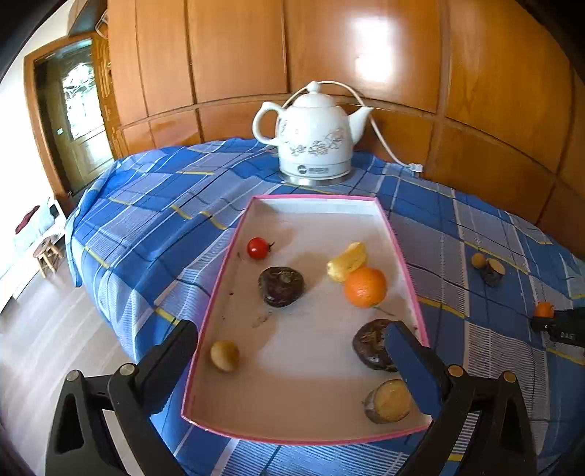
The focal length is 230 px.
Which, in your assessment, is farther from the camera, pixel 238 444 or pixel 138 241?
pixel 138 241

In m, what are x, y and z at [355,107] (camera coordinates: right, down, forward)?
(0.155, -0.351, 0.436)

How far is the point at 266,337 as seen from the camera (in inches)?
7.60

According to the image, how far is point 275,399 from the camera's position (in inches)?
5.95

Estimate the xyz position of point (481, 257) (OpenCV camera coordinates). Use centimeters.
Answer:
(27.0, 0.4, 23.4)

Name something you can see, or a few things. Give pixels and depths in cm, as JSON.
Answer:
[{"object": "white kettle", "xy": [314, 135], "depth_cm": 34.0}, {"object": "small tan fruit", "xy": [224, 355], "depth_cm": 15.8}, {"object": "pink-rimmed white tray", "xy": [227, 271], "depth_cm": 23.1}, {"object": "cherry tomato", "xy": [257, 248], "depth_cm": 25.3}]

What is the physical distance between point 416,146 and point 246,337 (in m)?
0.527

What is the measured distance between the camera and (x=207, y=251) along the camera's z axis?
0.937 feet

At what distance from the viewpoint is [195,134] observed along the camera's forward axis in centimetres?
71.1

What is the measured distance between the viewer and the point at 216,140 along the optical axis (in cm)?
69.4

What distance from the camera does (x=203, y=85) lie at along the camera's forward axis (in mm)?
548

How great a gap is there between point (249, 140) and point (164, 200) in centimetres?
35.1

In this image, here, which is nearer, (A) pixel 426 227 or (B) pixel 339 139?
(A) pixel 426 227

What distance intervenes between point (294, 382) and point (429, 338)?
13.5 centimetres

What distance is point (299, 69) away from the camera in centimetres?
42.3

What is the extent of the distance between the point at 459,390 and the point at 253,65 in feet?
2.363

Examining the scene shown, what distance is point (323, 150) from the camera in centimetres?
35.3

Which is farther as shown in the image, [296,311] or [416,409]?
[296,311]
